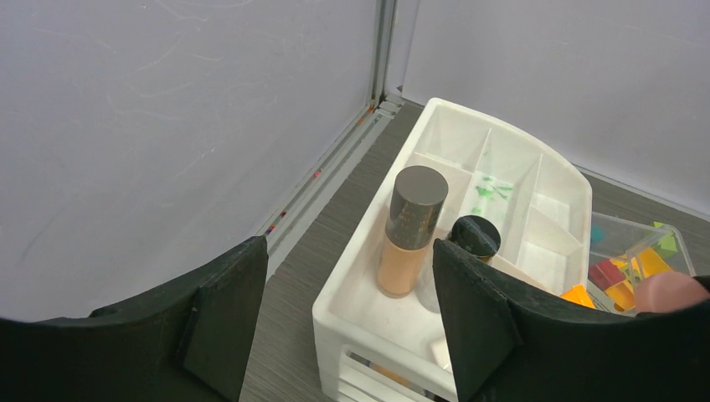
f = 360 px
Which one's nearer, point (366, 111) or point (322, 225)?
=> point (322, 225)
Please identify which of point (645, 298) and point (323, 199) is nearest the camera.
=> point (645, 298)
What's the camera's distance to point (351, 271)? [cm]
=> 24.0
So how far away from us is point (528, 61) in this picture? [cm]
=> 60.0
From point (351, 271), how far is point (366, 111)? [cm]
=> 57.5
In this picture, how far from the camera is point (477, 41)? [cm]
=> 61.8
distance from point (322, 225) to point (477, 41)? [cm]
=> 41.1
